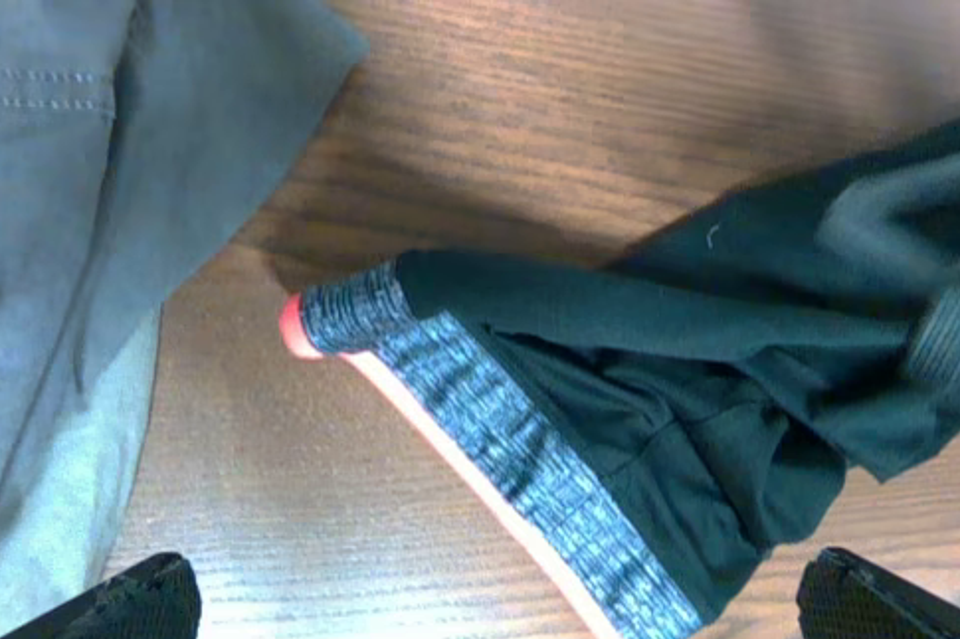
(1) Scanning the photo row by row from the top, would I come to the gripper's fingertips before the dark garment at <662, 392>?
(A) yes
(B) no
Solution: (B)
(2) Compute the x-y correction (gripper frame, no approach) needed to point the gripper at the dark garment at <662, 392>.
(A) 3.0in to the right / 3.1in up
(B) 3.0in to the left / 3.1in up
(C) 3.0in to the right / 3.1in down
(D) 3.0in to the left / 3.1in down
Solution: (C)
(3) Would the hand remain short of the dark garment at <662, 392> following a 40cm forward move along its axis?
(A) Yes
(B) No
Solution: (B)
